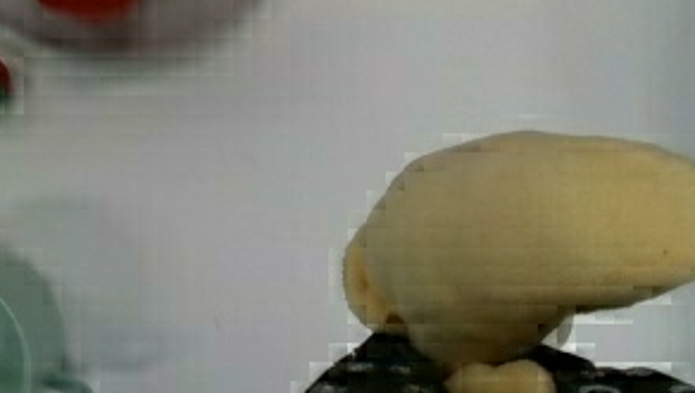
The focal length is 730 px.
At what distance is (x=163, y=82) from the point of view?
49.8 cm

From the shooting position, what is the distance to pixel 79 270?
48.8cm

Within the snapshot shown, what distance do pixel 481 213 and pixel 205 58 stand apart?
40.3 centimetres

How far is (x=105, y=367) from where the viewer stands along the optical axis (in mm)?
484

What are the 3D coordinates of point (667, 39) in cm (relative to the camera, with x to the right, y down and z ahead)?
(21.8, -10.7, 51.9)

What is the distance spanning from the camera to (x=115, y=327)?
48.7 cm

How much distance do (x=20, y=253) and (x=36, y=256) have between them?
0.011 meters

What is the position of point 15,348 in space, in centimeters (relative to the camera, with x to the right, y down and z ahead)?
(-21.4, 9.8, 46.2)

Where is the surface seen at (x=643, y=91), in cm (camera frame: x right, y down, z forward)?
(20.1, -7.1, 51.4)

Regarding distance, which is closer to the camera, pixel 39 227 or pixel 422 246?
pixel 422 246

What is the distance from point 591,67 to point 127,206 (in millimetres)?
330

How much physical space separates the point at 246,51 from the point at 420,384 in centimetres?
40.2

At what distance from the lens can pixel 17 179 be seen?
1.606 ft

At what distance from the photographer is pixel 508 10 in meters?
0.512

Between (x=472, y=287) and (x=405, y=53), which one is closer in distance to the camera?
(x=472, y=287)

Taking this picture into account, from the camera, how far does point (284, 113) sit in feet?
1.649

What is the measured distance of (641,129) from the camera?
51.0cm

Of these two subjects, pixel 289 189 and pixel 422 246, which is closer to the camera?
pixel 422 246

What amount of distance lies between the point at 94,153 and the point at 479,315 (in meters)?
0.415

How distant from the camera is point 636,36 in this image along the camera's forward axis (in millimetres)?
518
